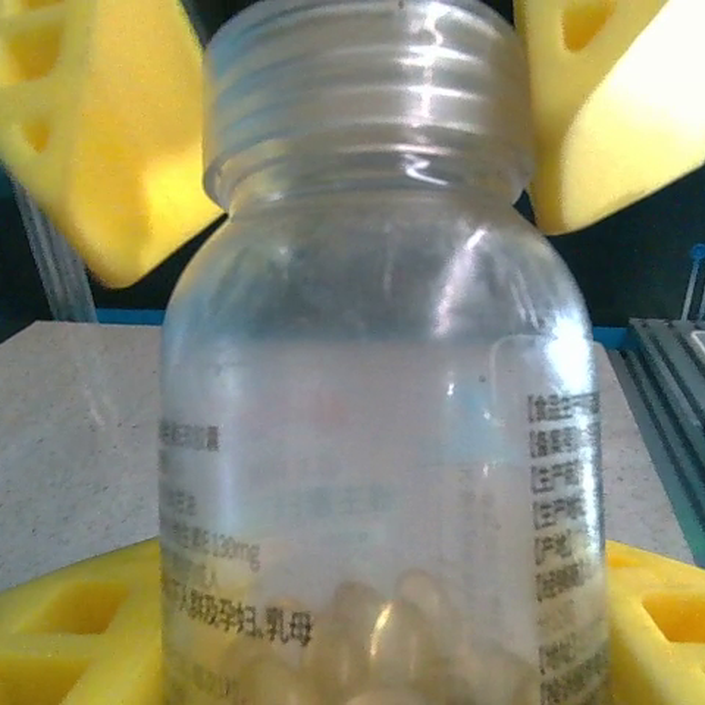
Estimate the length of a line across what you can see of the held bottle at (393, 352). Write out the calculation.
Actual span ≈ 4.6 cm
Edge pixels: (162, 352), (592, 352)
Span in pixels = 592 − 162 = 430 px
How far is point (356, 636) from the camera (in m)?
0.048
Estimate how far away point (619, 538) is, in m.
0.380
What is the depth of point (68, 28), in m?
0.077
